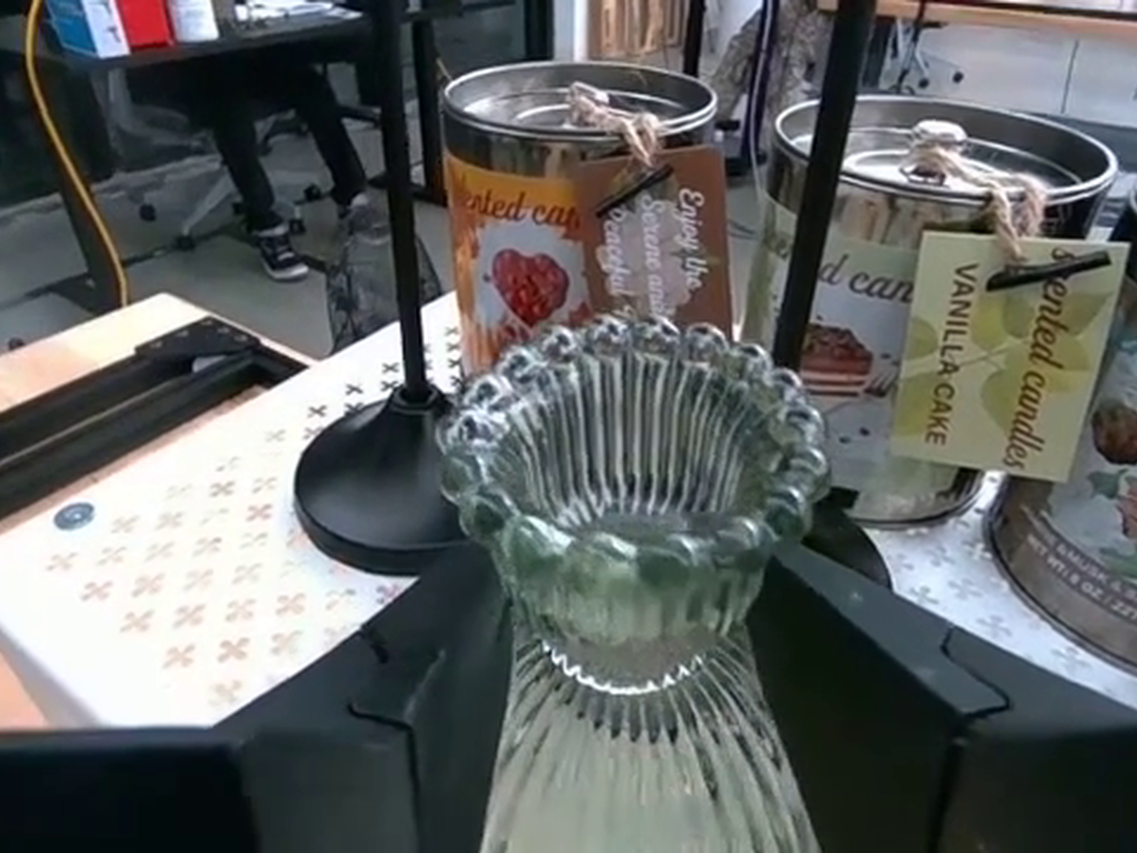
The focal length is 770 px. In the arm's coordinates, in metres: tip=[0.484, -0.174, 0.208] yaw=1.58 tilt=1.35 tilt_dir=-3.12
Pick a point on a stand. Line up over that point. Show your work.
Stand: at (377, 517)
Going straight down, the gripper lands at: (643, 557)
Error right in the image ≈ -0.060 m
Error up in the image ≈ 0.065 m
Image right, in the arm's axes = (cos(yaw), sin(yaw)) = (cos(1.58), sin(1.58)) = (-0.009, 1.000)
Image up, in the arm's axes = (-sin(yaw), cos(yaw)) = (-1.000, -0.009)
Move = error right * image right + error up * image up = -0.060 * (-0.009, 1.000) + 0.065 * (-1.000, -0.009) = (-0.064, -0.061) m
Goal = tip + move = (0.484, -0.174) + (-0.064, -0.061) = (0.420, -0.235) m
Distance to move = sqrt((-0.064)^2 + (-0.061)^2) = 0.088 m
Lined up before the move (within 0.02 m)? 0.088 >= 0.02, so no
